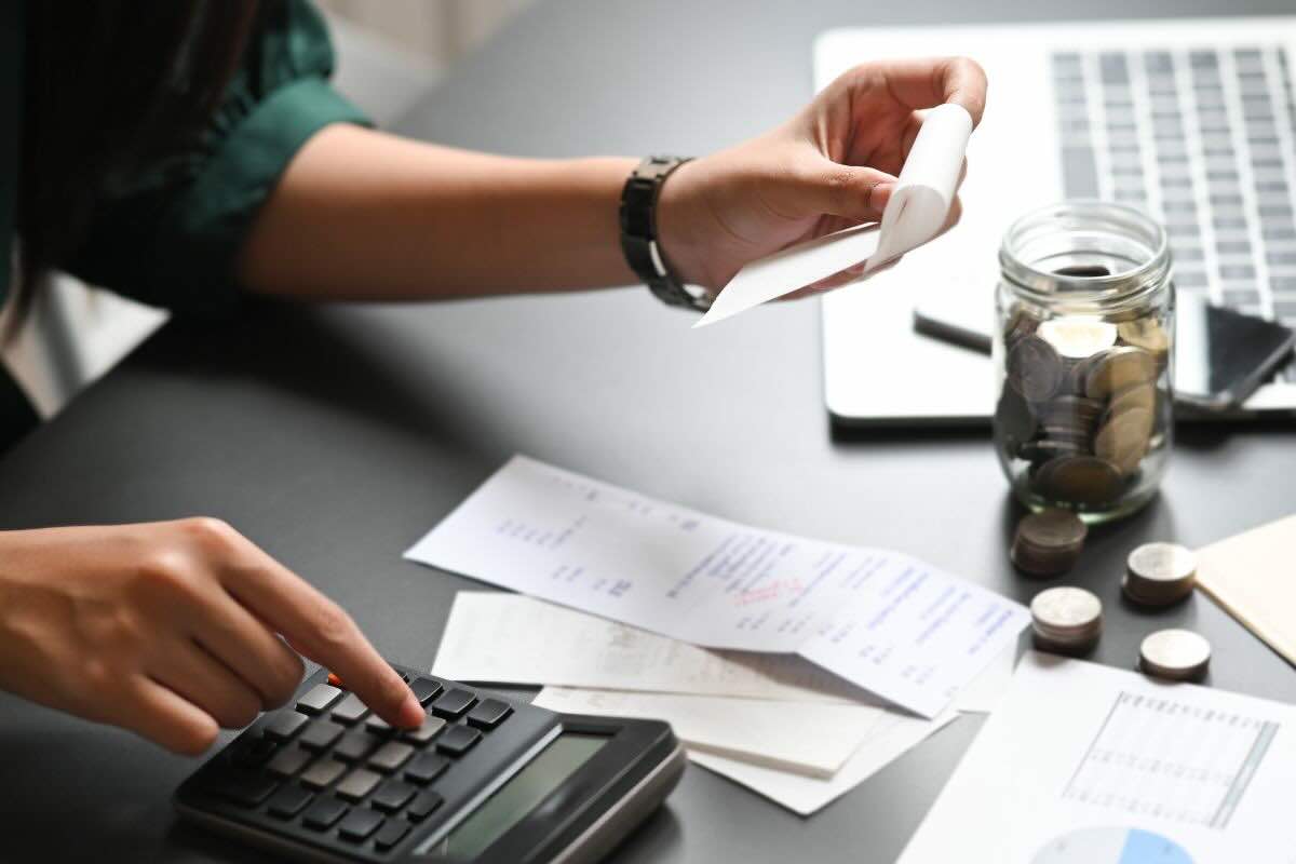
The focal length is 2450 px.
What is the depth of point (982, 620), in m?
0.775
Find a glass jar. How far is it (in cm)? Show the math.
Position in the image: (1084, 359)
Edge pixels: (1084, 201), (1084, 520)
Apparent span = 520 - 201 = 319 px
Actual span: about 10.3 cm
Depth = focal length * actual span / apparent span = 2450 * 10.3 / 319 = 79.1 cm
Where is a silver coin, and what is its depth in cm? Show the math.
Position in the image: (1077, 336)
Edge pixels: (1036, 333), (1115, 337)
Apparent span = sqrt((1115 - 1036)^2 + (337 - 333)^2) = 79 px
Actual span: about 2.5 cm
Depth = focal length * actual span / apparent span = 2450 * 2.5 / 79 = 77.5 cm
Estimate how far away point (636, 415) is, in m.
0.900
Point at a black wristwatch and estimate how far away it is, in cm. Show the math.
Position in the image: (647, 233)
Edge pixels: (639, 163), (669, 304)
Apparent span = sqrt((669 - 639)^2 + (304 - 163)^2) = 144 px
Actual span: about 5.3 cm
Depth = focal length * actual span / apparent span = 2450 * 5.3 / 144 = 90.2 cm
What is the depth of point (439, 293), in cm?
96.7
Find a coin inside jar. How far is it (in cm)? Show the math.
Position in the image: (1080, 480)
Edge pixels: (1036, 476), (1120, 483)
Apparent span = sqrt((1120 - 1036)^2 + (483 - 476)^2) = 84 px
Actual span: about 2.8 cm
Depth = focal length * actual span / apparent span = 2450 * 2.8 / 84 = 81.7 cm
